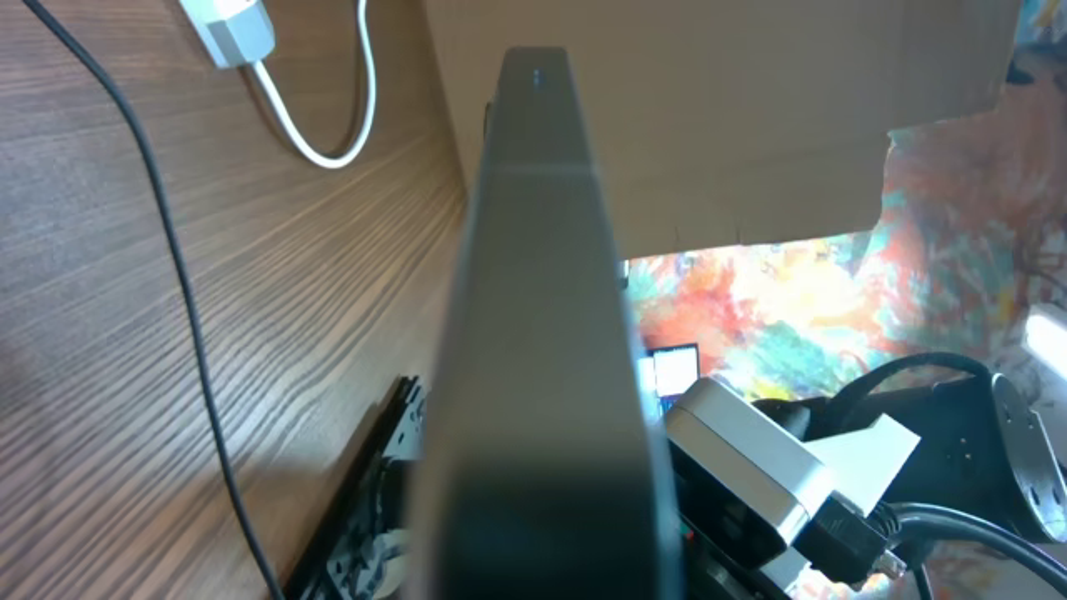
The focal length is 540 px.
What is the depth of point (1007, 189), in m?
2.003
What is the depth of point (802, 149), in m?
0.801
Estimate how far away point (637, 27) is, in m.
0.758
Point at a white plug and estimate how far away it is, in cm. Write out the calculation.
Pixel: (227, 34)
Edge pixels: (199, 34), (274, 34)
Span in pixels = 274 - 199 = 75 px
Actual span ≈ 5.0 cm
Depth = focal length · actual span / span in pixels = 540 · 5.0 / 75 = 36.0 cm
